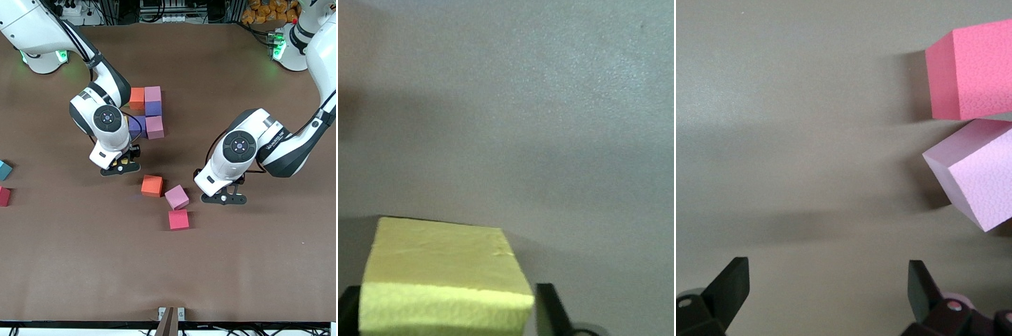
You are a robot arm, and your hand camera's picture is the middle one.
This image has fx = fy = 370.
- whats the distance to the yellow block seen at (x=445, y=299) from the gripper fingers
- 5.0 centimetres
